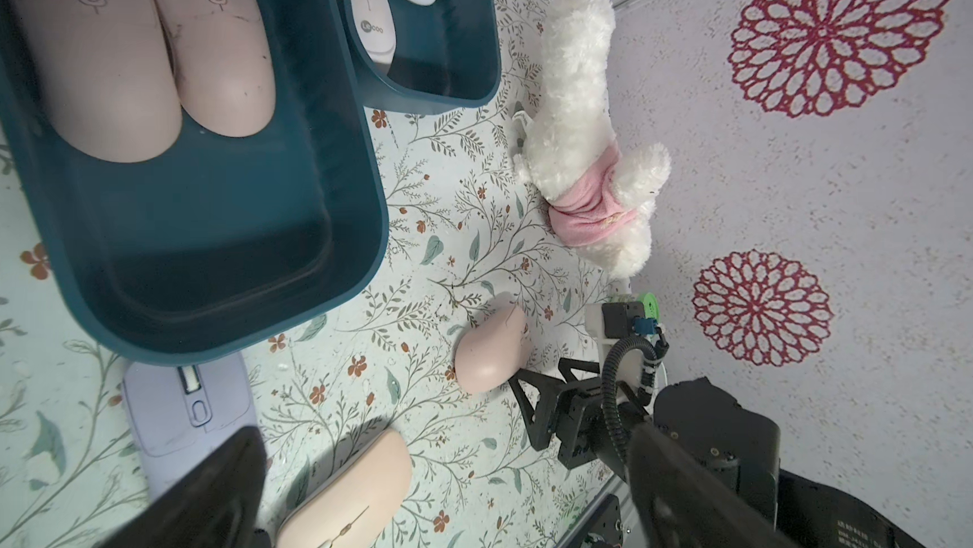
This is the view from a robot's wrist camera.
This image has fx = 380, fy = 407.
(1) To back off from the fluffy white plush toy, should the gripper head left or right in the camera's view?
Solution: Left
(2) Should a stitched panorama frame go on the left or right edge to reveal more space on the side of the gripper opposite the fluffy white plush toy?
Solution: Left
